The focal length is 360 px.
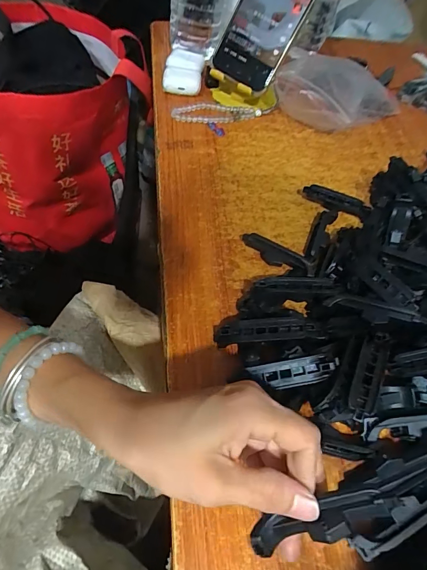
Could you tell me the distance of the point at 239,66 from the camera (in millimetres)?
455

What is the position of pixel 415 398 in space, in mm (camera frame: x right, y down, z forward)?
(145, 82, 261)

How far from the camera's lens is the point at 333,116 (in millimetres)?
461

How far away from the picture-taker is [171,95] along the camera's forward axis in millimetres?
475

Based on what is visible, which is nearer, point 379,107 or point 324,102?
point 324,102

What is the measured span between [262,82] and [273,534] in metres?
0.472

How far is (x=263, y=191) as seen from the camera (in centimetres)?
40.3

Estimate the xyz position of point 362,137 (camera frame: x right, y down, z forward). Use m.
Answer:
(0.202, -0.199, 0.492)

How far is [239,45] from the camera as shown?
17.77 inches

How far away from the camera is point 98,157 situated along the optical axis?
0.607m

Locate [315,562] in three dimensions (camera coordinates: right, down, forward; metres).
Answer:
(0.063, 0.170, 0.223)

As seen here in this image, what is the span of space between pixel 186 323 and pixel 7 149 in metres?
0.402

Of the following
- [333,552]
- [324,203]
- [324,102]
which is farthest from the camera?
[324,102]

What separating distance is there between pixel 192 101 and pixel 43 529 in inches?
20.11

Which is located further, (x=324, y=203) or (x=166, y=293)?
(x=324, y=203)

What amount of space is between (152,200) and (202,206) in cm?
85.9

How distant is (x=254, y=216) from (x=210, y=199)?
50mm

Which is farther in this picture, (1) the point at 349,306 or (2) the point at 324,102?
(2) the point at 324,102

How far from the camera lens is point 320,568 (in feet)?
0.728

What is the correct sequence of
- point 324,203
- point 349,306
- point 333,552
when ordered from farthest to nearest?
point 324,203 > point 349,306 > point 333,552

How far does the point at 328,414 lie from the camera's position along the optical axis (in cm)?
23.6

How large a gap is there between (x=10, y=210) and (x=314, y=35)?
22.57 inches

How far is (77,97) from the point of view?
0.488 metres
